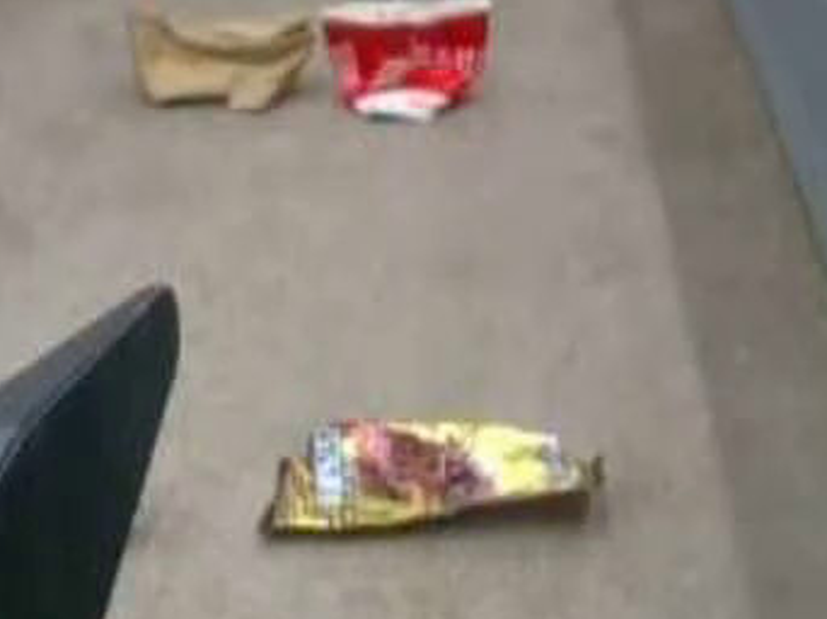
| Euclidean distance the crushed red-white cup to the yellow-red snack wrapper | 19.6 inches |
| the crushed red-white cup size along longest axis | 6.1 inches |
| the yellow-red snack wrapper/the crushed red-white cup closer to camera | the yellow-red snack wrapper |
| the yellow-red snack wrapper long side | 7.8 inches |
